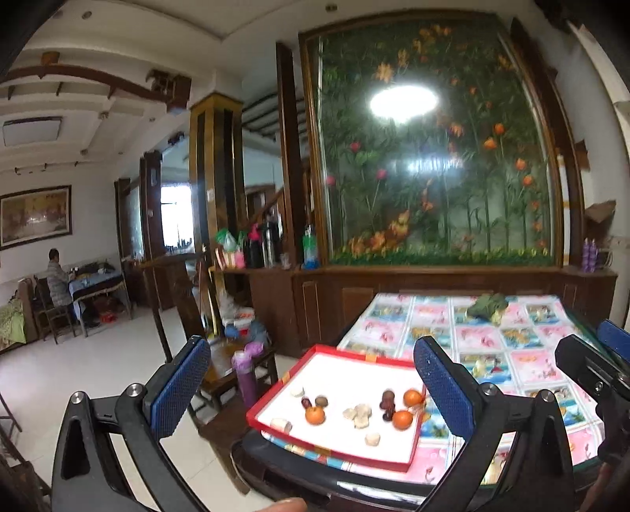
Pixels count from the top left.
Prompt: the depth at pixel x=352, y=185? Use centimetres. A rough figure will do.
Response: approx. 165 centimetres

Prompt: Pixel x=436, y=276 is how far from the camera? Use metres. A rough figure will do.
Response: approx. 1.43 metres

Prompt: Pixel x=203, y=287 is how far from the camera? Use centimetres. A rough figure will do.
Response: approx. 220 centimetres

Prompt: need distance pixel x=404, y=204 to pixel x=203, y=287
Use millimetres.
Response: approx. 1918 millimetres

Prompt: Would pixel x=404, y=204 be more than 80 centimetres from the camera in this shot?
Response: yes

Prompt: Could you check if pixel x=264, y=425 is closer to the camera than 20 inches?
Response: yes

